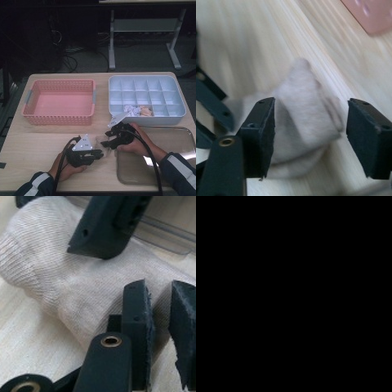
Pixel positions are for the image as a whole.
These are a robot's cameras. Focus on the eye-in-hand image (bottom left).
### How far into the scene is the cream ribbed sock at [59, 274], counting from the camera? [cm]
around 9.7 centimeters

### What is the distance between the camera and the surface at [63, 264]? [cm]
around 9.6 centimeters

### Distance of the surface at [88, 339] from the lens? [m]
around 0.094 meters

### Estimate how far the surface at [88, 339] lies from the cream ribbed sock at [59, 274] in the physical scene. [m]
around 0.026 meters

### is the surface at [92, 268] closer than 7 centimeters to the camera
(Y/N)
N

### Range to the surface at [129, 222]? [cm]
around 9.6 centimeters

